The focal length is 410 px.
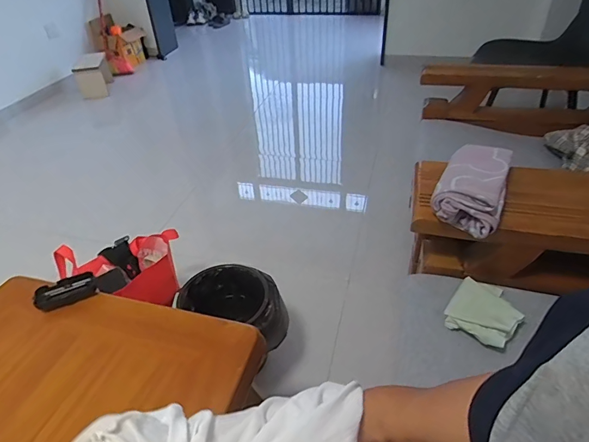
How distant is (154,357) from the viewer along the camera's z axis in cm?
69.2

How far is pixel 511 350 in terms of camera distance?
69.1 centimetres

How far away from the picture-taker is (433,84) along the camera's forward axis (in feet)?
4.21

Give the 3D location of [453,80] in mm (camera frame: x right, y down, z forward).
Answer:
(489, -432, 1247)

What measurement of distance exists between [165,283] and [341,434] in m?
0.83

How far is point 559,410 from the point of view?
23.1 cm

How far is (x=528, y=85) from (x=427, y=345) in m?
0.93

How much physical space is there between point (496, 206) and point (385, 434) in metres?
0.45

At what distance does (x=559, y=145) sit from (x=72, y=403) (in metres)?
1.30

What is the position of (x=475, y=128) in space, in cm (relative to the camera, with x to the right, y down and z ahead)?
(57.5, -29.3, 129.1)

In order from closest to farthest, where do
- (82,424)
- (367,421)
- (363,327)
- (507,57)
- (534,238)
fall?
(367,421) → (82,424) → (534,238) → (363,327) → (507,57)

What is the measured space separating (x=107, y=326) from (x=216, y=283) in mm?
413

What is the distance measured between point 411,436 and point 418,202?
50.0 centimetres

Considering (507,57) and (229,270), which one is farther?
(507,57)

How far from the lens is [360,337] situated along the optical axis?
1058 millimetres

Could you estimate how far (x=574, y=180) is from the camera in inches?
30.10

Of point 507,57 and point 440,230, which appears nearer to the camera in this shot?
point 440,230

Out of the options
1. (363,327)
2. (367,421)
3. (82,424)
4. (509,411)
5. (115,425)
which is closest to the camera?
(509,411)

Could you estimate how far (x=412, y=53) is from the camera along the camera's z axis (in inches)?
98.75

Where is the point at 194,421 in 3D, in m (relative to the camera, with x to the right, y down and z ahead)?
(-0.088, 0.175, 0.355)

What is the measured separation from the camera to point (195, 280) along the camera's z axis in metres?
1.09

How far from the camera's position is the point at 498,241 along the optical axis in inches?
28.68
